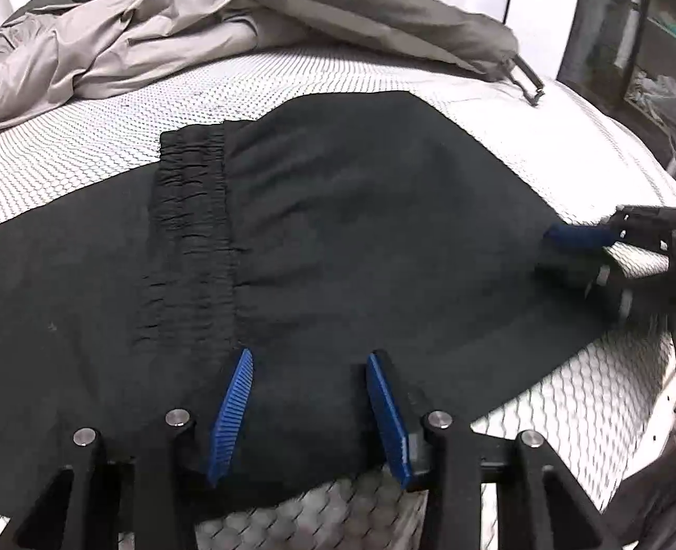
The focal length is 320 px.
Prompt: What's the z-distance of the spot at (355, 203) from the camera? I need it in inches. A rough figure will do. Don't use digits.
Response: Eight inches.

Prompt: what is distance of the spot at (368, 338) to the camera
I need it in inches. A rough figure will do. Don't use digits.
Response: Six inches.

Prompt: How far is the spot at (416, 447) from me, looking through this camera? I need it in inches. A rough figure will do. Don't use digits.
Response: Three inches.

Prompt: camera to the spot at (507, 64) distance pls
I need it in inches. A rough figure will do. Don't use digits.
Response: Twenty-two inches.

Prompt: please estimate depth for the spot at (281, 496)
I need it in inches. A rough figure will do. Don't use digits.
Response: Four inches.

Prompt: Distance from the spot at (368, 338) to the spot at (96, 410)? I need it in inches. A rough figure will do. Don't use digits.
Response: Six inches.

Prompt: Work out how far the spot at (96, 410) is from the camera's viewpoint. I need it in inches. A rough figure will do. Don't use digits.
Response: Four inches.

